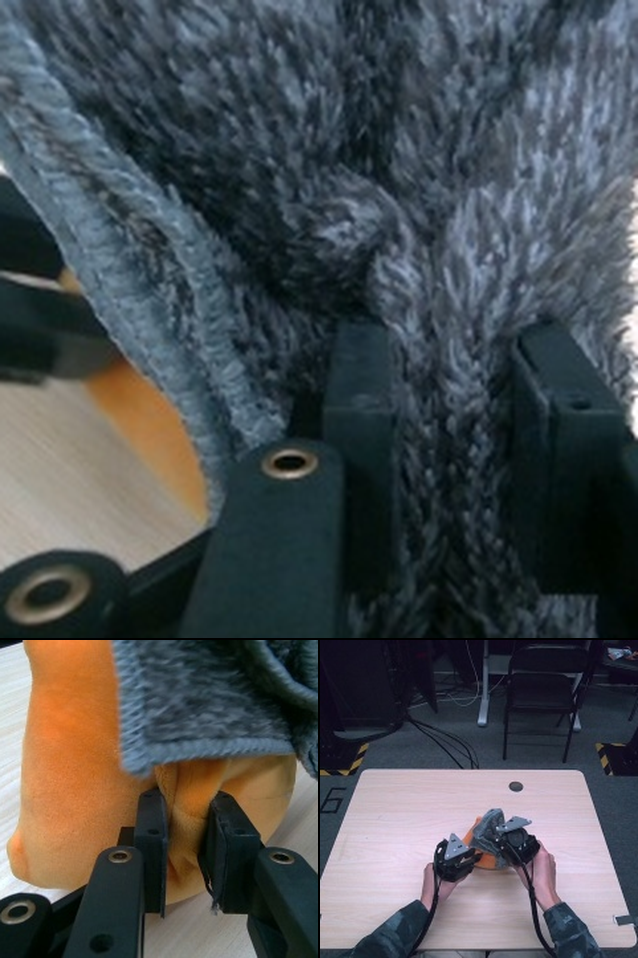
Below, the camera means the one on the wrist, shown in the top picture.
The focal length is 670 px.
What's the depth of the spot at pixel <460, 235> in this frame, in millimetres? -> 88 mm
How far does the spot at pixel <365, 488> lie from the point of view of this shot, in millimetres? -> 76 mm
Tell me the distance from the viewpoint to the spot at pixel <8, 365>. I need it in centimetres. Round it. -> 13 cm
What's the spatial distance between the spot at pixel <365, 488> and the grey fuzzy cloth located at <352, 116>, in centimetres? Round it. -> 5 cm
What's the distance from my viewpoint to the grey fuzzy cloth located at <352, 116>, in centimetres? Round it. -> 9 cm
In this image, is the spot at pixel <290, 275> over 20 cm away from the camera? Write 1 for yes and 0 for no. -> 0
